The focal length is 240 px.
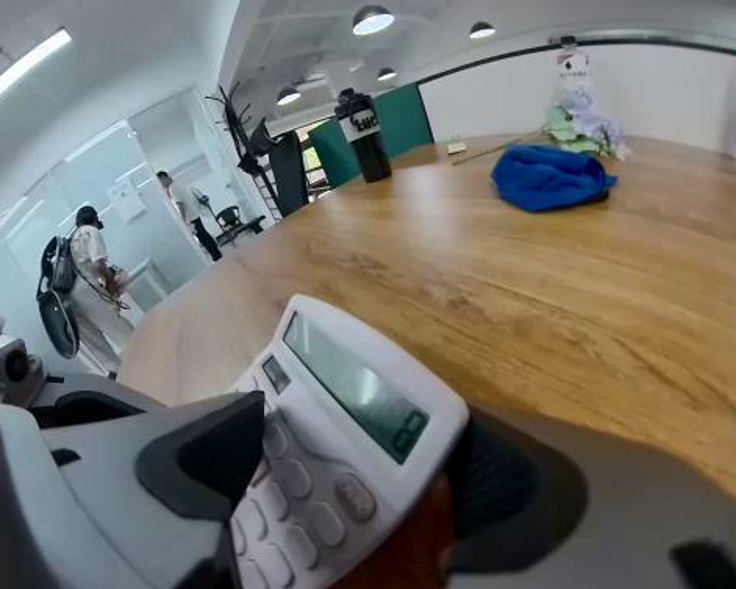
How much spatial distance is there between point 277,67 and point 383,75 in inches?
105.84

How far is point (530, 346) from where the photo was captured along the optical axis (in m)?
0.12

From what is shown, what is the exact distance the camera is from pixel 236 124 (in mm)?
1498

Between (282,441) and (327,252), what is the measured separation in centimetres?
23.4

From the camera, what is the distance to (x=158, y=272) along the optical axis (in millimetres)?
2270

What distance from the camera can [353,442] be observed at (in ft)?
0.26

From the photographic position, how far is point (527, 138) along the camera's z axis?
0.44 metres

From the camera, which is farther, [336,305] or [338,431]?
[336,305]

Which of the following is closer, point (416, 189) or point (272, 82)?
point (416, 189)

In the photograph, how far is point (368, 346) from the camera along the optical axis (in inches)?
3.69

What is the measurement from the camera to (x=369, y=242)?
27.2 centimetres

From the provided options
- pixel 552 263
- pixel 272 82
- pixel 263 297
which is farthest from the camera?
pixel 272 82

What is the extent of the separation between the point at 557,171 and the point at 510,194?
0.06 m

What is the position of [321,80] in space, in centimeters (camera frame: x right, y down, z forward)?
(-97.5, -474.4, 400.0)

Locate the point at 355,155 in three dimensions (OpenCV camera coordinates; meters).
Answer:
(-0.026, -0.322, 0.492)

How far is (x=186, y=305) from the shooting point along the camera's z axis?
1.092ft

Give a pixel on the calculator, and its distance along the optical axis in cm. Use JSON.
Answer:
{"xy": [335, 438], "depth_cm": 8.4}

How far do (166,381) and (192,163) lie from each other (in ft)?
16.12
